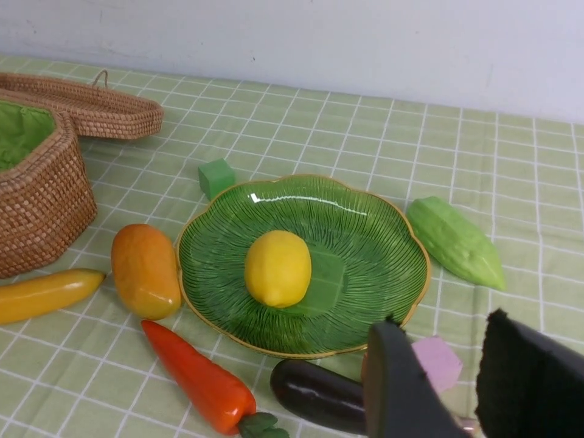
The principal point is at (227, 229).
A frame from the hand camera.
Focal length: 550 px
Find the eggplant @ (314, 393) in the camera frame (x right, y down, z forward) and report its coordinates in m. (0.070, 0.133, 0.447)
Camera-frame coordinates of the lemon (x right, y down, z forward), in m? (0.050, 0.026, 0.529)
